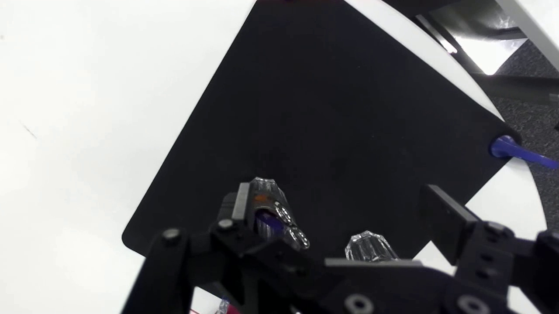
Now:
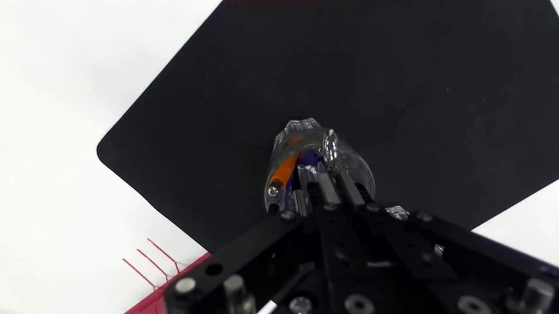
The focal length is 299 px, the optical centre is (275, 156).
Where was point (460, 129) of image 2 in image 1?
[393, 162]
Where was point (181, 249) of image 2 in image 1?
[203, 303]
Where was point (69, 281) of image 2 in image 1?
out of view
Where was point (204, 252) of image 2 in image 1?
[222, 301]
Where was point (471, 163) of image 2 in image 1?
[412, 185]
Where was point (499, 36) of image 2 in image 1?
[397, 91]
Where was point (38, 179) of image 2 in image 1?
[82, 271]
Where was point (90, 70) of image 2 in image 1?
[106, 182]
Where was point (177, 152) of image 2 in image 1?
[182, 227]
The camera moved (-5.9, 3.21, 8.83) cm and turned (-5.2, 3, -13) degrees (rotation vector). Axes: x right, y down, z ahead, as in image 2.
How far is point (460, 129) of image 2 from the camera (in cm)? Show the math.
Match in image 1: (393, 162)
Lens distortion: small
Without the rotation = (393, 162) rotated by (5.2, -3, 13) degrees = (374, 159)
Disparity in x = 374 - 460 = -86 px
Pixels from centre = 374 - 275 = 99 px
Depth = (focal length * move right - pixels from centre * move ahead) / disparity = (299 * (-5.9) - 99 * 8.83) / (-86) = (-1764.1 - 874.17) / (-86) = -2638.27 / (-86) = 30.7 cm
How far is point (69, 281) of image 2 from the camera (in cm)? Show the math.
Match in image 1: out of view, so can't triangulate
Depth by eye: about 42.0 cm
